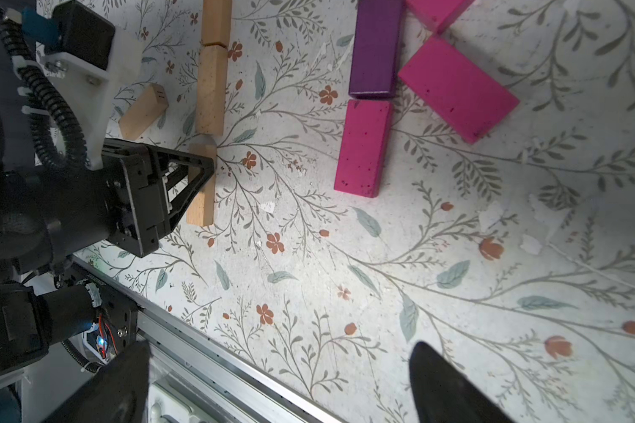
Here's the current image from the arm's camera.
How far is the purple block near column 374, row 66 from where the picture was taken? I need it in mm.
188 mm

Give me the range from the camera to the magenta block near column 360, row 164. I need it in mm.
195 mm

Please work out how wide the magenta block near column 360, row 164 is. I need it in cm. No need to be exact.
3 cm

